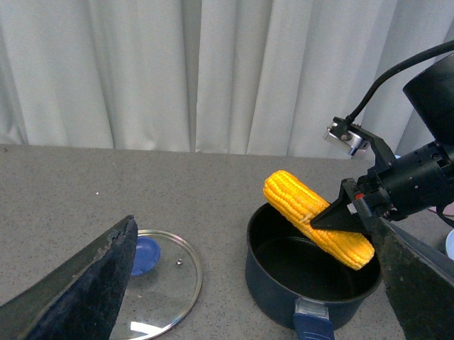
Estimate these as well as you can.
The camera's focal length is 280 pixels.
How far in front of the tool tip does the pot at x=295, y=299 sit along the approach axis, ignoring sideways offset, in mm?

Approx. 116 mm.

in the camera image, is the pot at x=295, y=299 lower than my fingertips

Yes.

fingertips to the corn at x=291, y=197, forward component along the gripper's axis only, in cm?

About 20 cm, forward only.

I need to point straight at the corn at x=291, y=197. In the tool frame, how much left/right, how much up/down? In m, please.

The sideways and vertical offset from the gripper's axis to the corn at x=291, y=197 is 0.07 m to the right and 0.13 m down.

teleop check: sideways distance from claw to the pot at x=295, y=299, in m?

For the pot at x=295, y=299: 0.06 m to the right.

